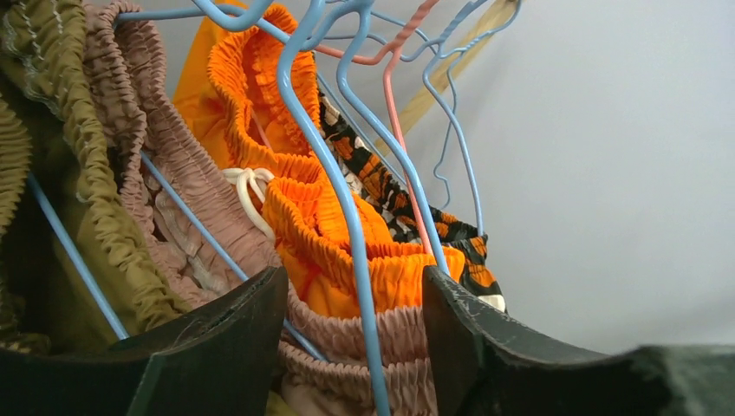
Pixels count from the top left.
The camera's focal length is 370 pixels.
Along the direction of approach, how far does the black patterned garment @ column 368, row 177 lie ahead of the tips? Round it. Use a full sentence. Moving straight along its axis, the tool tip reaches the level of the black patterned garment @ column 368, row 177 after 16cm.
